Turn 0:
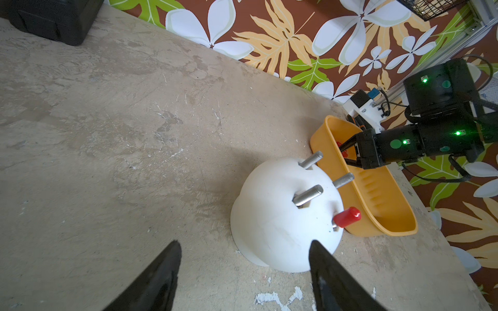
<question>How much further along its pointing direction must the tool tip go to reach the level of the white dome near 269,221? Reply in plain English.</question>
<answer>Around 5.2cm forward.</answer>
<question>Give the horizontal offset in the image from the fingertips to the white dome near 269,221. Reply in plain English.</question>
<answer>Should be 2.0cm to the right.</answer>
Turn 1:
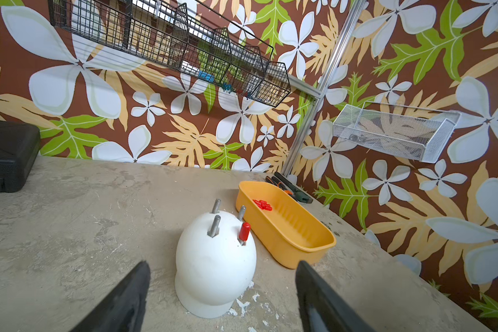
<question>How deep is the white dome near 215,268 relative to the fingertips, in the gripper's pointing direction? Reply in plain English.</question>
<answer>9.1cm or so.</answer>
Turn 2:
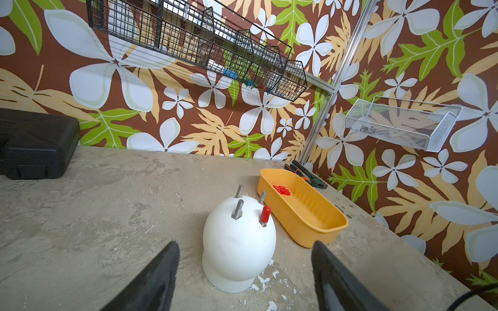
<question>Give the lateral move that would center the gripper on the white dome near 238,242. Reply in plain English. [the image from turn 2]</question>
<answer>1.2cm to the left or so.</answer>
